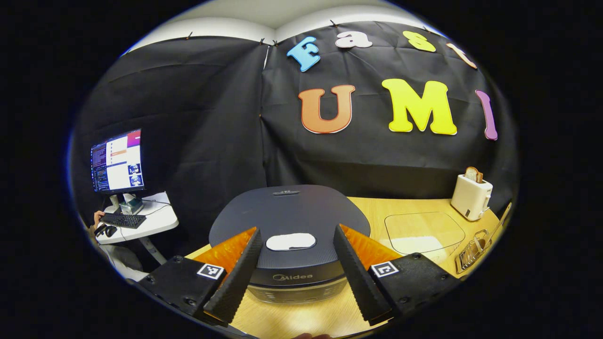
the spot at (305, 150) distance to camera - 28 in
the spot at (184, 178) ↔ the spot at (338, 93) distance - 37 in
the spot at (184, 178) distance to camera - 26 in
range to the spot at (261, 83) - 32 in
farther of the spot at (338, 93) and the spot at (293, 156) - the spot at (293, 156)
